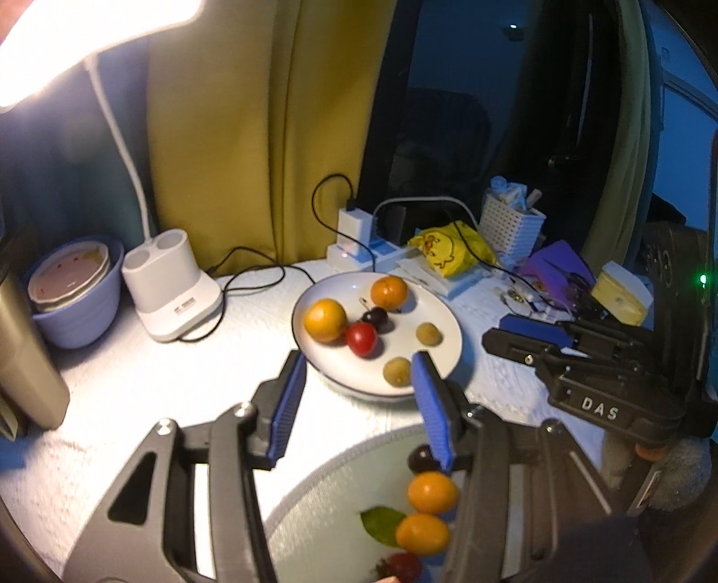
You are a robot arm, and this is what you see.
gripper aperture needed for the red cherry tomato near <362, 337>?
0.030 m

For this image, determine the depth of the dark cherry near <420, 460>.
0.166 m

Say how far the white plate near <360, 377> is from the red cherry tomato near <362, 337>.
0.038 m

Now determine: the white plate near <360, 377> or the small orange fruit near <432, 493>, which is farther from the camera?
the white plate

